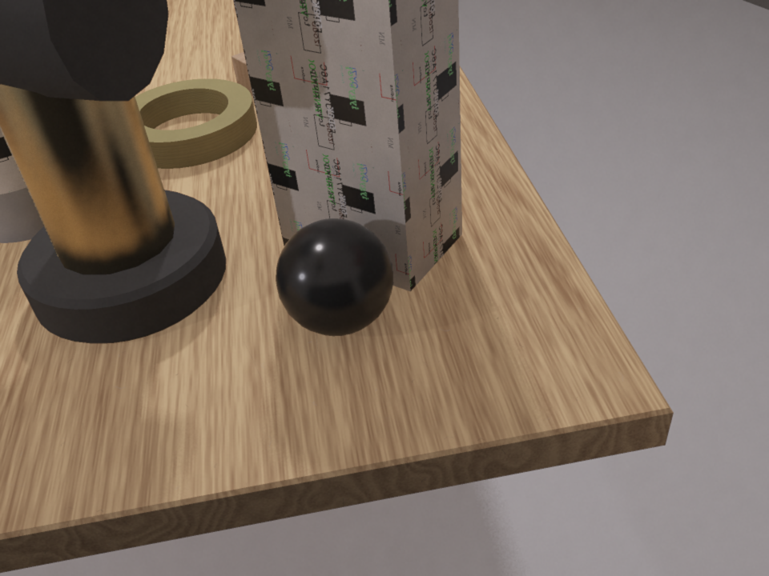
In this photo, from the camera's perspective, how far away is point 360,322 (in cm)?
41.1

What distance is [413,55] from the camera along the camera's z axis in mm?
383

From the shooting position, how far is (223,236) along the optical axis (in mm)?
526

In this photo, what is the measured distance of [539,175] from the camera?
6.674 ft

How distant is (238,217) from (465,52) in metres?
2.333

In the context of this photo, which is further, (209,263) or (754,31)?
(754,31)

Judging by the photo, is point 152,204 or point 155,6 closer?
point 155,6

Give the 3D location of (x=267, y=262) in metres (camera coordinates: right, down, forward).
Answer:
(-0.077, -0.017, 0.499)

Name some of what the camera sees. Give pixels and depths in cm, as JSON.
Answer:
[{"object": "ball", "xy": [334, 277], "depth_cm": 39.4}]

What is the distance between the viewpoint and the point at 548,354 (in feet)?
1.358

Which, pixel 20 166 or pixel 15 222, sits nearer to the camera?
pixel 20 166

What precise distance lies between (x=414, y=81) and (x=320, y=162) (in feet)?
0.262

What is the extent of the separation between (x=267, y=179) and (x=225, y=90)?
0.126 m

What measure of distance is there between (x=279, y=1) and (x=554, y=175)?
1728mm

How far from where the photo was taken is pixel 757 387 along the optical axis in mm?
1411

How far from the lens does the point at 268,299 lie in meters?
0.469

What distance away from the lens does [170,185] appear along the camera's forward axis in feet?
1.921

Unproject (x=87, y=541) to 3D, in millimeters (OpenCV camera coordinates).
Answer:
(-144, 123, 364)
